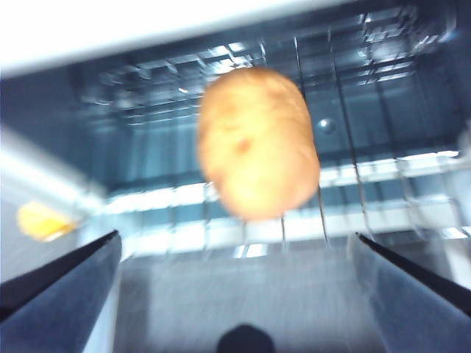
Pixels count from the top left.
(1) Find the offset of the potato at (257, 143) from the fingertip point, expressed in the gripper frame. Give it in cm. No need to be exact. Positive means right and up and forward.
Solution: +1, +3, +4
